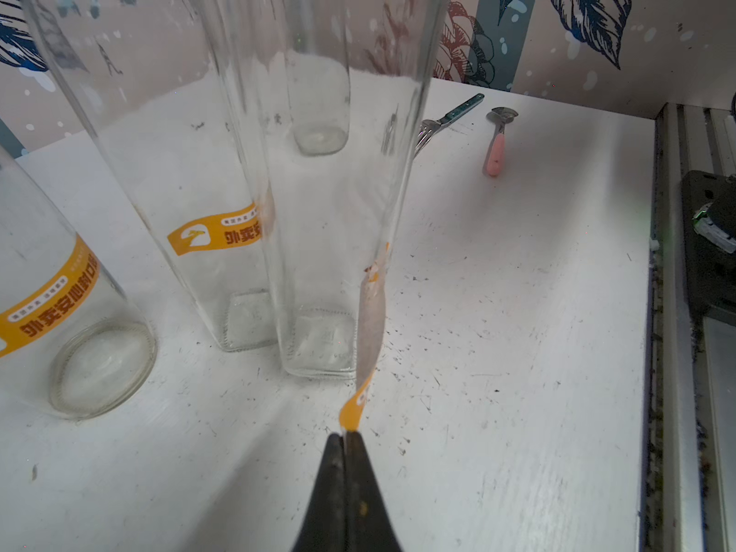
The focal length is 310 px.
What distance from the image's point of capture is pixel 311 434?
18.9 centimetres

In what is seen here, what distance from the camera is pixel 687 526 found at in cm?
17.6

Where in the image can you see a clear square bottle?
(319,239)

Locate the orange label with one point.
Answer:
(368,324)

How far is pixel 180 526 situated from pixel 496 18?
0.71 meters

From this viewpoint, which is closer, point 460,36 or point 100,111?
point 100,111

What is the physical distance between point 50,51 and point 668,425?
1.128ft

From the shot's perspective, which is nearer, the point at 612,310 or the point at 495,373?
the point at 495,373

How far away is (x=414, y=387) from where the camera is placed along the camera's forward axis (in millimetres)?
212

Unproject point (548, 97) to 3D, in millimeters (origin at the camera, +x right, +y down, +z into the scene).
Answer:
(312, -293, 565)

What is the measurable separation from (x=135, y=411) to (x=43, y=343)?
0.249 ft

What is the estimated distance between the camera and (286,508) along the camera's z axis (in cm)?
16.5

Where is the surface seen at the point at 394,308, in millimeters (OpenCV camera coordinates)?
(20, 24, 250)

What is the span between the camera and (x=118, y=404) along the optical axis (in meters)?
0.19

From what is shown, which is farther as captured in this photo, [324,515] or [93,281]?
[93,281]

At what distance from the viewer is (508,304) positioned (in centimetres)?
25.8

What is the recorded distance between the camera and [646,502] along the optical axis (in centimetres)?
18.6

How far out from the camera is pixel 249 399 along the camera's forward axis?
0.20m

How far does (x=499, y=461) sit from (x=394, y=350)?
3.35 inches
